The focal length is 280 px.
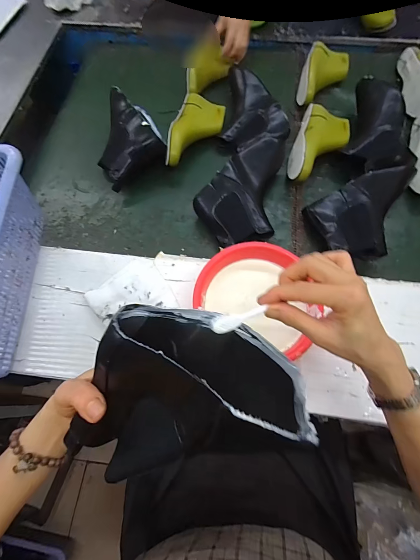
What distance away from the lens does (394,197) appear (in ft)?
1.829

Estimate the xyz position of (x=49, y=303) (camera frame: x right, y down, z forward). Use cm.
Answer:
(-29.2, 4.3, 50.3)

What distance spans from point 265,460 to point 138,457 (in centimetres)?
26.9

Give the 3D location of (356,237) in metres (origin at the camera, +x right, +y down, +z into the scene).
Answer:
(0.285, -0.082, 0.537)

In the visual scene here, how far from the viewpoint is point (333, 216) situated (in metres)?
0.536

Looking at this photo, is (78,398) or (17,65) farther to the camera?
(17,65)

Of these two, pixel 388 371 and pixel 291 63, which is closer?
pixel 388 371

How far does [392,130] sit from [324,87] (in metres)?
0.265

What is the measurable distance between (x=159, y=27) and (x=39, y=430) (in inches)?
42.50

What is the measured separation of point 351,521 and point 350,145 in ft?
2.332

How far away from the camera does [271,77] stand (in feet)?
2.605

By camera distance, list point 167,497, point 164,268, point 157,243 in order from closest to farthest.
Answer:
1. point 167,497
2. point 164,268
3. point 157,243

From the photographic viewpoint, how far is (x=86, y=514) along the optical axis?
96.3 centimetres

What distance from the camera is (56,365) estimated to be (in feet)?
1.597

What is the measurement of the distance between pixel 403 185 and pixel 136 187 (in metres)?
0.578

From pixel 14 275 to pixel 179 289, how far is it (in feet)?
0.886

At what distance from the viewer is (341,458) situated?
0.469 m

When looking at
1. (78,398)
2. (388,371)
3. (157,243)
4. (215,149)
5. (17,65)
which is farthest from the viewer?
(17,65)

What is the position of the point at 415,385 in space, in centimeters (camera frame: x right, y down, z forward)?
(20.7, 10.6, 27.9)

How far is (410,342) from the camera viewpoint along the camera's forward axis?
1.518ft

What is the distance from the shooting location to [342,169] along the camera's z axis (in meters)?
0.606

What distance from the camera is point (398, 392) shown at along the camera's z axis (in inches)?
10.61
